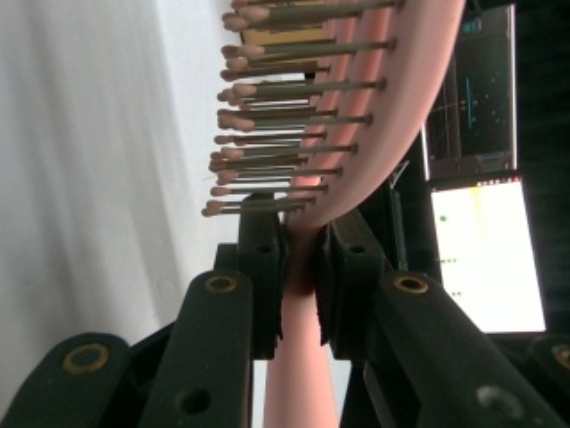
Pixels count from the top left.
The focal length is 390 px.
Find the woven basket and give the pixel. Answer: not found
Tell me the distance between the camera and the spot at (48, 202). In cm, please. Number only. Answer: 9.6
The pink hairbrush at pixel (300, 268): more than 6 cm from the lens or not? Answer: yes
